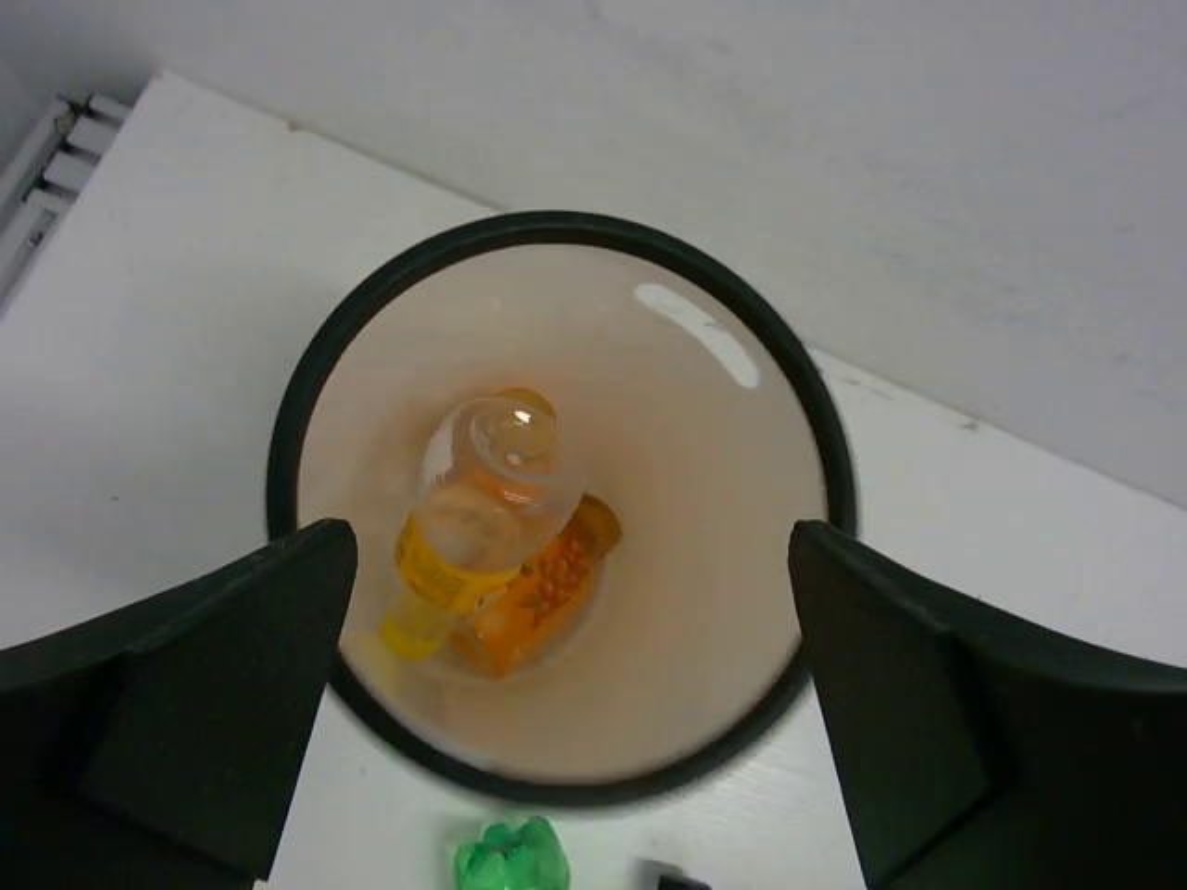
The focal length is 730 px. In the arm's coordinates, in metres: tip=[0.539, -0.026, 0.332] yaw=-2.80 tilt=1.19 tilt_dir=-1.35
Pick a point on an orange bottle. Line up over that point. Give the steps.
Orange bottle: at (542, 603)
Going straight down, the gripper lands at: (481, 596)
Gap right in the picture ~ 0.028 m
Gap up in the picture ~ 0.000 m
Picture right, in the arm's axes = (cos(yaw), sin(yaw)) = (cos(-2.80), sin(-2.80)) = (-0.942, -0.335)
Picture up, in the arm's axes = (-sin(yaw), cos(yaw)) = (0.335, -0.942)
Move = gap right * picture right + gap up * picture up = 0.028 * (-0.942, -0.335) + 0.000 * (0.335, -0.942) = (-0.026, -0.009) m
New position = tip + move = (0.539, -0.026) + (-0.026, -0.009) = (0.513, -0.035) m
Length of the move = sqrt((-0.026)**2 + (-0.009)**2) = 0.028 m
Lined up before the move (within 0.02 m)? 0.028 >= 0.02, so no
